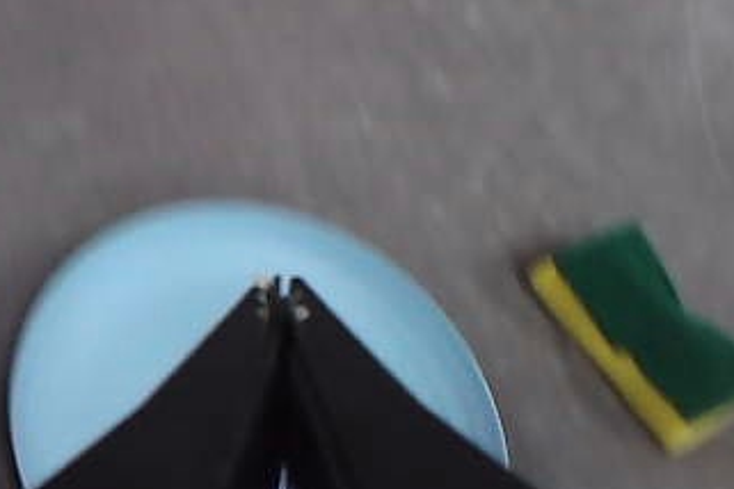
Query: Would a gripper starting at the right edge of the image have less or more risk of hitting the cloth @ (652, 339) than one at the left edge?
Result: more
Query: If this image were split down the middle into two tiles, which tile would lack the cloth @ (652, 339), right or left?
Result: left
